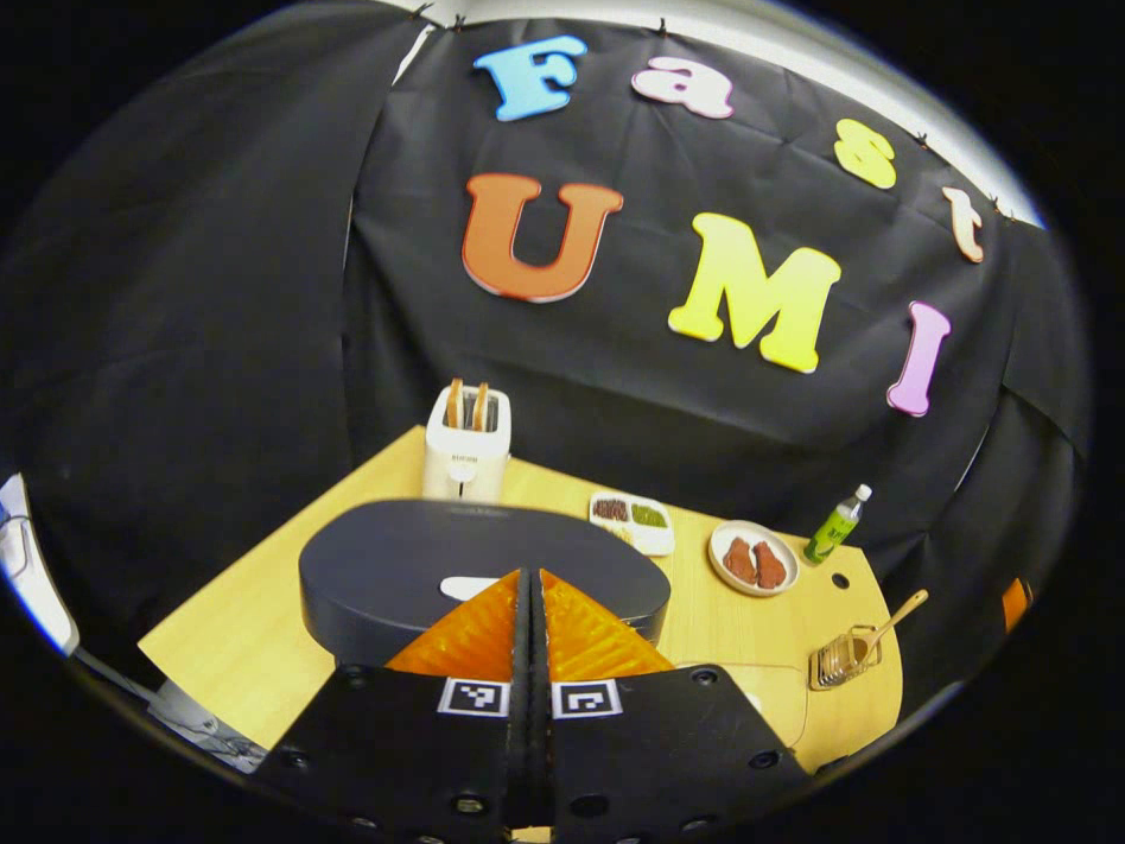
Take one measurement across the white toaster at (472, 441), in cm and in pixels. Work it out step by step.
Real size ≈ 11.2 cm
Opposite edges: (424, 438), (509, 444)
Apparent size = √((509 − 424)² + (444 − 438)²) = 85 px
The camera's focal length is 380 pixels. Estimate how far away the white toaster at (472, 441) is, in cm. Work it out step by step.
Distance = focal length × real size ÷ apparent size = 380 × 11.2 ÷ 85 = 50.1 cm
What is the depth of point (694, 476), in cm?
78.7
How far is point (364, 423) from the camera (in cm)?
85.3
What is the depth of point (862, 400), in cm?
63.0
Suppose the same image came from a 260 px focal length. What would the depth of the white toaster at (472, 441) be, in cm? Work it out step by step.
Distance = focal length × real size ÷ apparent size = 260 × 11.2 ÷ 85 = 34.3 cm
